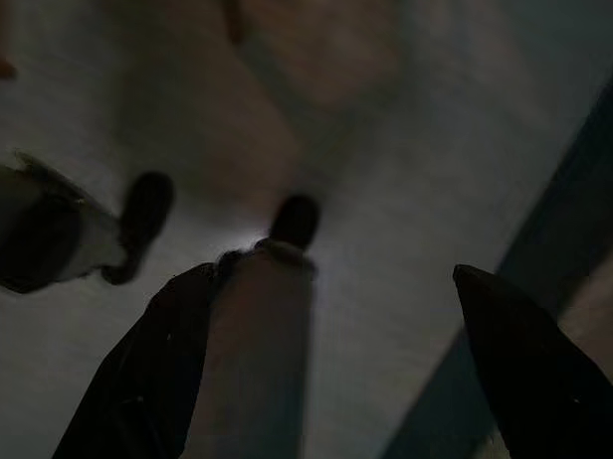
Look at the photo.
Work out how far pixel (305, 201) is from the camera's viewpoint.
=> 24.1 inches
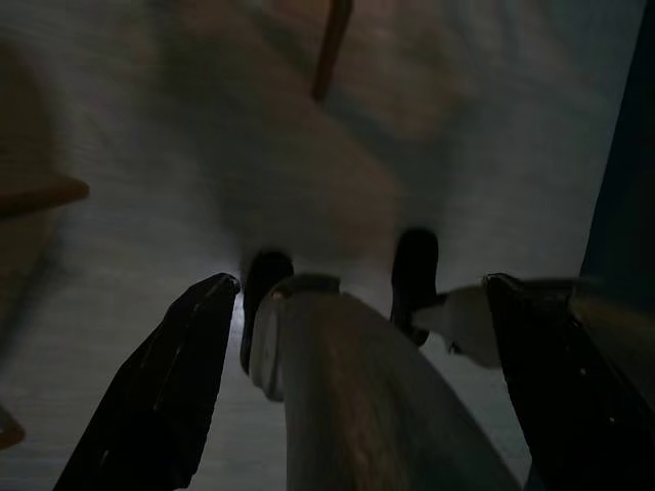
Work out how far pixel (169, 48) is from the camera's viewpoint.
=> 21.3 inches
